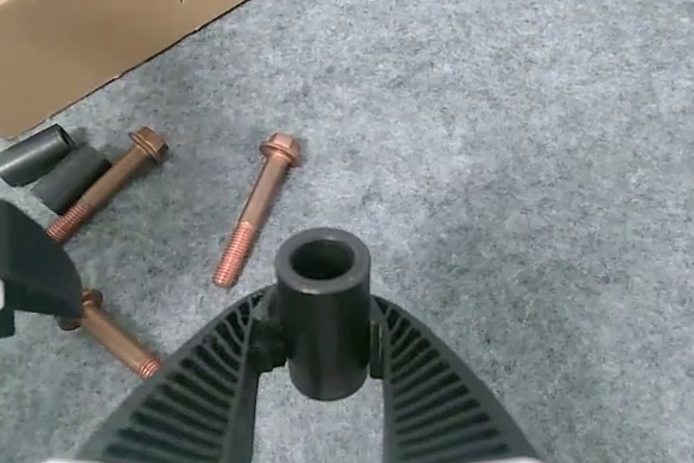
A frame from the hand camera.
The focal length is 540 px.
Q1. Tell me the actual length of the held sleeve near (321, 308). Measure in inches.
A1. approx. 1.6 in

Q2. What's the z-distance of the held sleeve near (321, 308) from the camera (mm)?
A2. approx. 108 mm

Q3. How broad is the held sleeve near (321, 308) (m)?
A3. approx. 0.019 m

